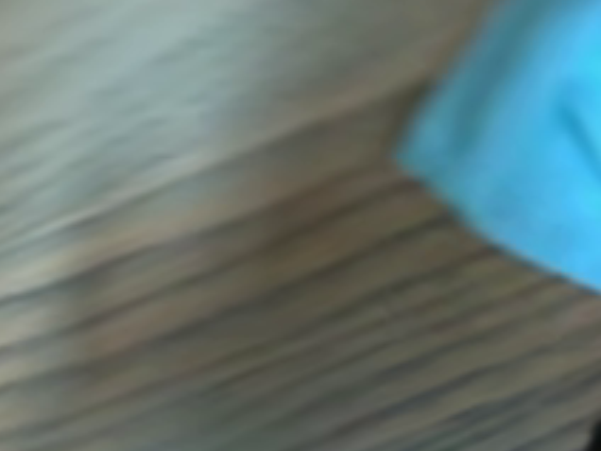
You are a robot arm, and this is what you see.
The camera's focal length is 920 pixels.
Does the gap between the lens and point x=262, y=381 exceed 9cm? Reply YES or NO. YES
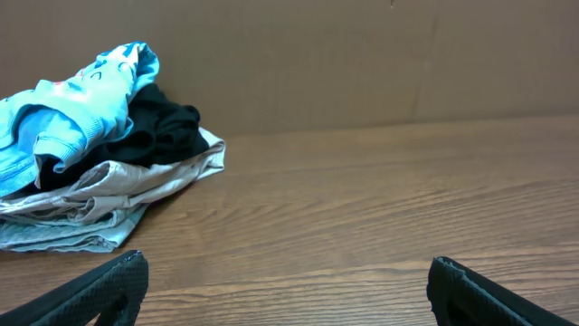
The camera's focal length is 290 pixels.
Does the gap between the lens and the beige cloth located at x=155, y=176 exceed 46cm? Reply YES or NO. NO
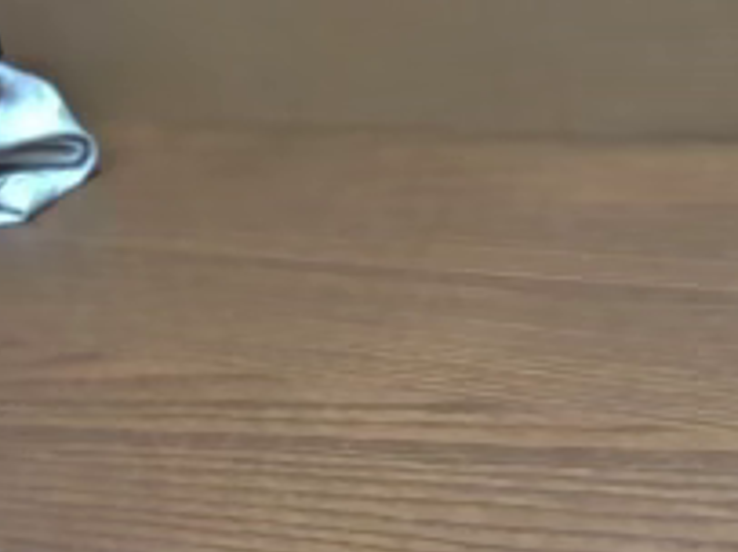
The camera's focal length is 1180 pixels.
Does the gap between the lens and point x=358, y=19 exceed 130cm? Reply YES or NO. NO
